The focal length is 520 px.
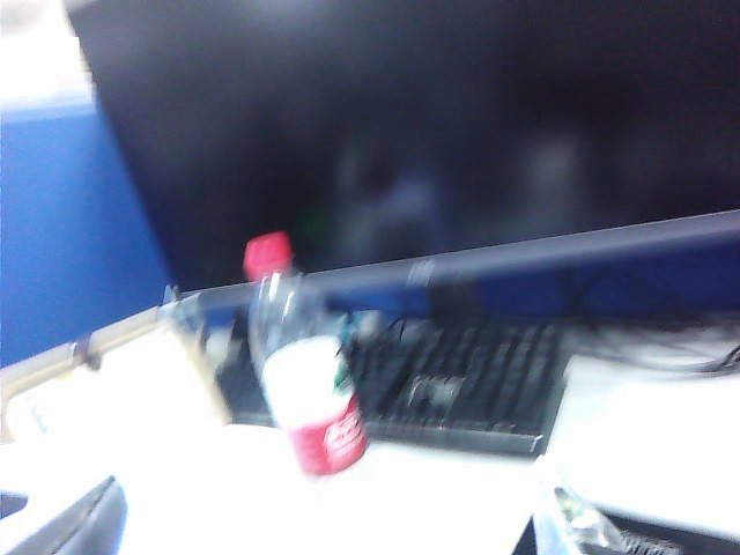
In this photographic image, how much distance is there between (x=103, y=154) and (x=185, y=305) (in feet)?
1.20

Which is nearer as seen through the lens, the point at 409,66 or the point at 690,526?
the point at 690,526

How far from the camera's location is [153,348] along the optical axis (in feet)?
1.86

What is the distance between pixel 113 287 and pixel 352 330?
39.0 cm

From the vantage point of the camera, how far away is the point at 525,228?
0.47 meters

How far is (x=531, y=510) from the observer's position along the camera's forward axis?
376 mm

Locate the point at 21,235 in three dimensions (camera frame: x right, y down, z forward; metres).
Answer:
(-0.477, -0.054, 0.709)

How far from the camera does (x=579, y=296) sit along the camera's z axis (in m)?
0.61

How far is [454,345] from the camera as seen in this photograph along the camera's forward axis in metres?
0.54

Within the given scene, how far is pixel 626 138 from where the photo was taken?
424 millimetres

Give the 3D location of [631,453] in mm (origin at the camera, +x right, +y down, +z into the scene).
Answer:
(194, 135, 402)

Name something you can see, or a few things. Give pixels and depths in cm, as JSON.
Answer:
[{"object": "keyboard", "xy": [463, 383], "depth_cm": 47.8}, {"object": "red-capped bottle", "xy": [303, 370], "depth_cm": 39.1}]

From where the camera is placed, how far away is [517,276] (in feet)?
2.07

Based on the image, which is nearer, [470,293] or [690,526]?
[690,526]

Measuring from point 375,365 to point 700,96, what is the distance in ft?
1.21

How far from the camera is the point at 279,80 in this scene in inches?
19.72

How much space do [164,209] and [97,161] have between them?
11.55 inches

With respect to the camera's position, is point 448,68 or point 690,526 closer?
point 690,526
